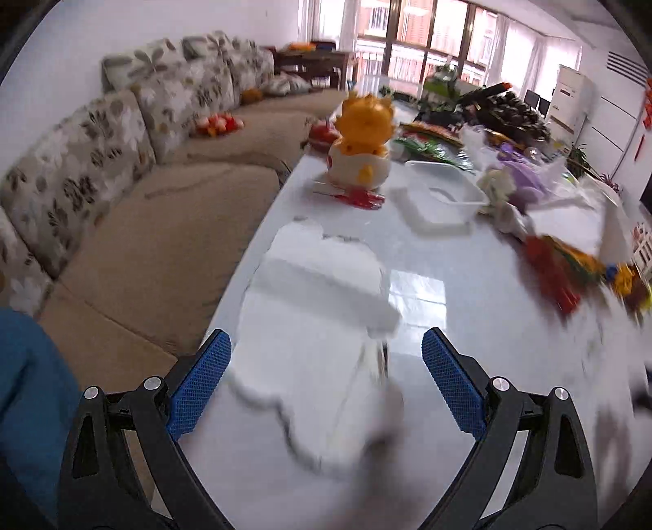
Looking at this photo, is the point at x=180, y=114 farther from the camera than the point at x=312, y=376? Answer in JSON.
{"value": true}
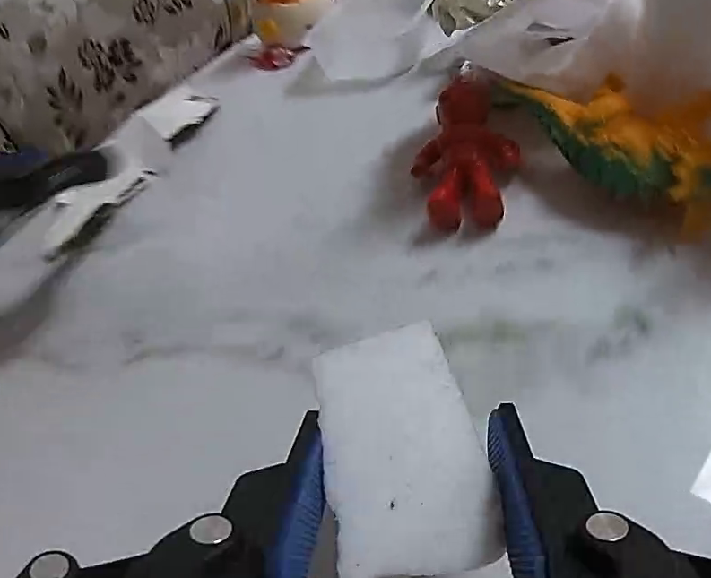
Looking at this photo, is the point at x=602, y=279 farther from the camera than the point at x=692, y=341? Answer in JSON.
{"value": true}
